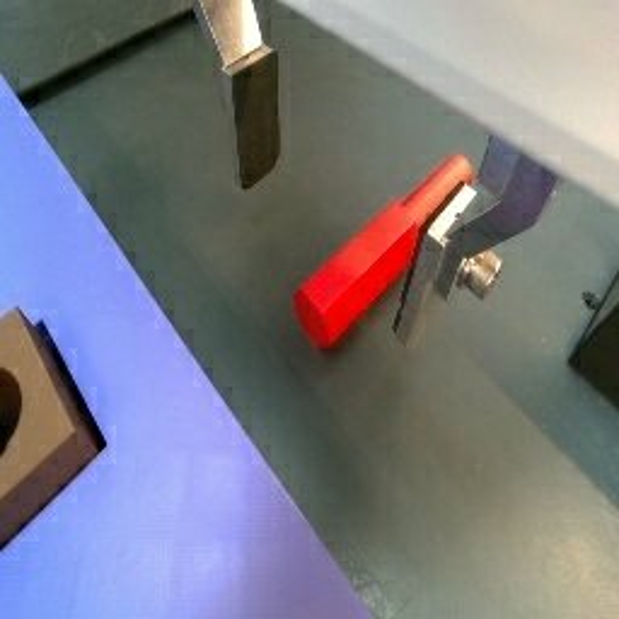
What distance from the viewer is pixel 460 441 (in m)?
0.139

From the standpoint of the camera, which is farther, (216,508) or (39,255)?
(39,255)

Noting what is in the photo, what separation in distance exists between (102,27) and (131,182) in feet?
0.313

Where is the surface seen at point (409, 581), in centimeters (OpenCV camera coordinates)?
(3.4, 6.4, 12.0)

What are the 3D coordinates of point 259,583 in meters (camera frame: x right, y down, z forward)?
(-0.008, 0.038, 0.071)

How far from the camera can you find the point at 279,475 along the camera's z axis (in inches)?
5.24

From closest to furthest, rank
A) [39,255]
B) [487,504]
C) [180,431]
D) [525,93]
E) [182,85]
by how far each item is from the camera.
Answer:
[525,93], [180,431], [39,255], [487,504], [182,85]

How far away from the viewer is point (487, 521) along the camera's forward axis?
0.419ft

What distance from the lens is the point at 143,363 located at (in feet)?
0.294

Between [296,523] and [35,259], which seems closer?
[296,523]

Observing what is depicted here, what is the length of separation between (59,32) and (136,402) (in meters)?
0.218

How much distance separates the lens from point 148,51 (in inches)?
9.67

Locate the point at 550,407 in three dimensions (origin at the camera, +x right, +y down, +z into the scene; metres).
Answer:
(0.096, 0.028, 0.146)

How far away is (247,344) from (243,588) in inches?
3.53

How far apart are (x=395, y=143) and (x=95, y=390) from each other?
180 millimetres

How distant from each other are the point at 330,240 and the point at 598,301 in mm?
122

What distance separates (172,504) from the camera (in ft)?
0.251

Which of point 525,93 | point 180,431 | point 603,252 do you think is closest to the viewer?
point 525,93

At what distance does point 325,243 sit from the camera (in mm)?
179

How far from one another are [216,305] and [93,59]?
0.162 m

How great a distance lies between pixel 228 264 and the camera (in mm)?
172

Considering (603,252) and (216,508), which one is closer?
(216,508)

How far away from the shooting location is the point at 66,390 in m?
0.083
